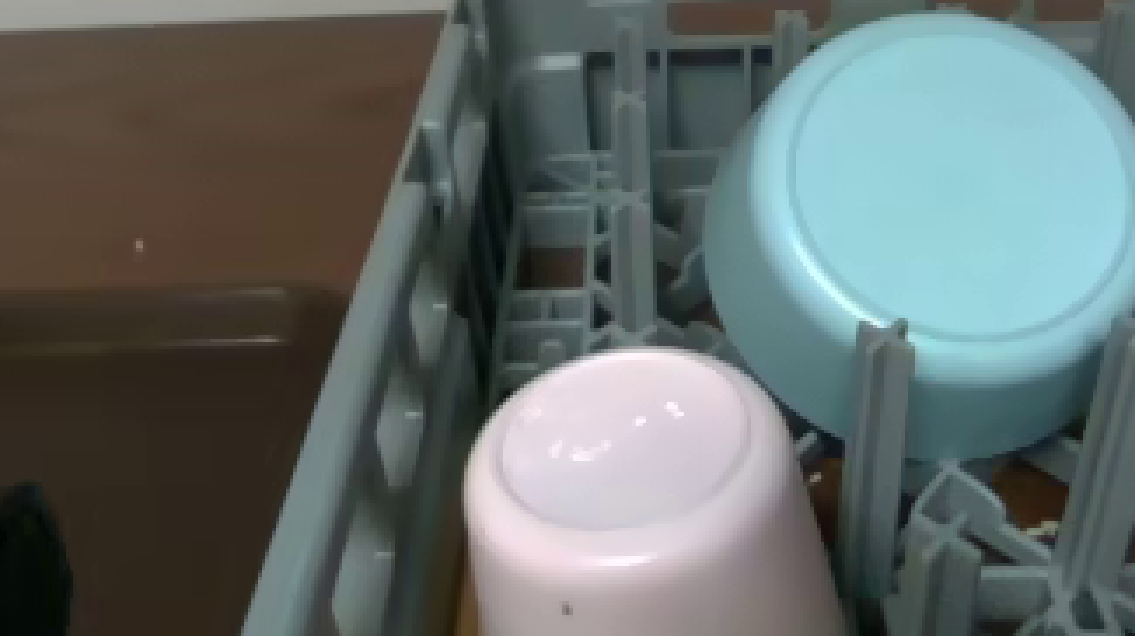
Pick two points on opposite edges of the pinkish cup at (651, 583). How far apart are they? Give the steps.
True span ≈ 5.8 cm
Endpoints: (479, 608), (824, 559)
Span in pixels = √((824 - 479)² + (608 - 559)²) = 348 px
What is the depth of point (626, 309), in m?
0.355
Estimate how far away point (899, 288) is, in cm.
25.8
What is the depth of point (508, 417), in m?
0.201
